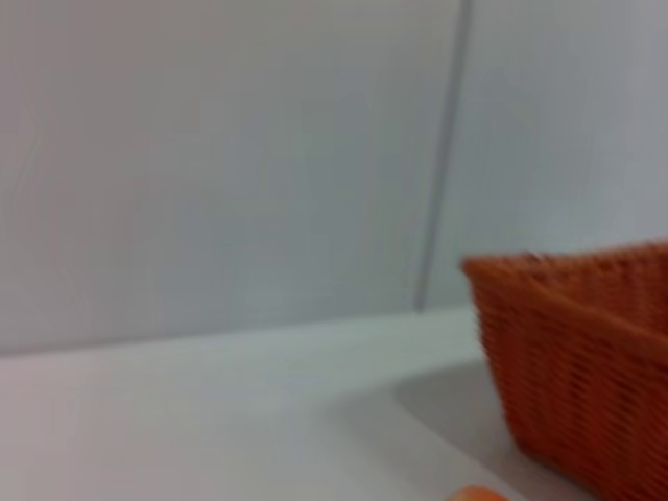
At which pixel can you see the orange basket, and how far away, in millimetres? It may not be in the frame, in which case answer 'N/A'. 585,366, 351 mm
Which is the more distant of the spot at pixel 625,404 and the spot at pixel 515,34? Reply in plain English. My answer is the spot at pixel 515,34.
